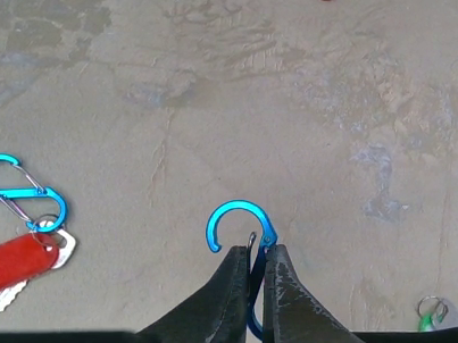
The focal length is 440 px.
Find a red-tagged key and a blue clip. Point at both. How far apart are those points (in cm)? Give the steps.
Red-tagged key: at (24, 257), depth ≈ 22.8 cm
Blue clip: at (3, 194), depth ≈ 23.1 cm
Offset across the image ≈ 3.5 cm
Depth offset = 23.1 − 22.8 = 0.3 cm
Distance = √(offset across the image² + depth offset²) = √(3.5² + 0.3²) = 3.5 cm
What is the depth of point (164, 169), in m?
0.27
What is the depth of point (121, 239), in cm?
25.1
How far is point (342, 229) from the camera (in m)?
0.30
